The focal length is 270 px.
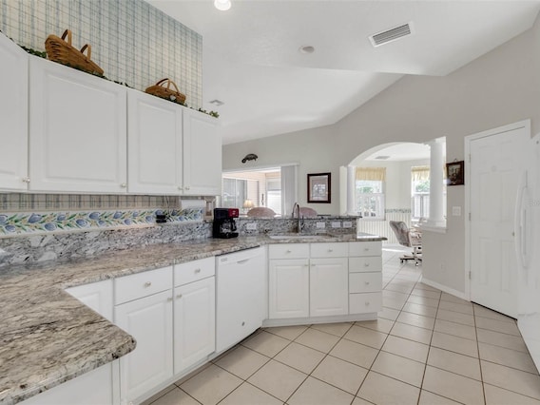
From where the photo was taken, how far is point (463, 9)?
90.6 inches

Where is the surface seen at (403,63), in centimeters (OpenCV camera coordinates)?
(151, -159, 315)

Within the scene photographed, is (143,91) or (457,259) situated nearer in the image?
(143,91)

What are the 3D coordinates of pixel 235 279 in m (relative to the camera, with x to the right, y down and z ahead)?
(-0.29, 0.63, 2.17)

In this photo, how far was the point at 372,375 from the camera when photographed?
195cm

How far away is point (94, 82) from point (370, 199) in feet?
24.8

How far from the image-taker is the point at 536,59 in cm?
258

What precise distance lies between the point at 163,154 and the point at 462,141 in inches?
140

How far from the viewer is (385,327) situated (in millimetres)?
2707

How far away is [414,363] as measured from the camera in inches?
82.7

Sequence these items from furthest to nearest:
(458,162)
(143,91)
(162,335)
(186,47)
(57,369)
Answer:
(458,162) → (186,47) → (143,91) → (162,335) → (57,369)

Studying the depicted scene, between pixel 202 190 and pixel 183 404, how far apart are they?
155cm

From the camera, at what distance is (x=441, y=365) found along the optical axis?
2.09 meters

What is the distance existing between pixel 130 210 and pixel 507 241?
3798 mm

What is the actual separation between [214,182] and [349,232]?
5.55ft

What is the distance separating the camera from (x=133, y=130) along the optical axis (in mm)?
1845

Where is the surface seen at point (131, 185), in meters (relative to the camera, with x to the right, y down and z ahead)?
(-0.97, -0.12, 1.85)

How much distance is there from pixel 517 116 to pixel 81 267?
13.1 ft

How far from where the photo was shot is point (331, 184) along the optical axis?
5908 mm

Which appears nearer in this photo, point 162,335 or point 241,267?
point 162,335

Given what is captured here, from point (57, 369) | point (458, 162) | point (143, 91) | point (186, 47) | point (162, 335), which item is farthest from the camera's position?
point (458, 162)

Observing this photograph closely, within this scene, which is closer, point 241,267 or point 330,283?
point 241,267

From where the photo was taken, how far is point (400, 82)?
429 centimetres
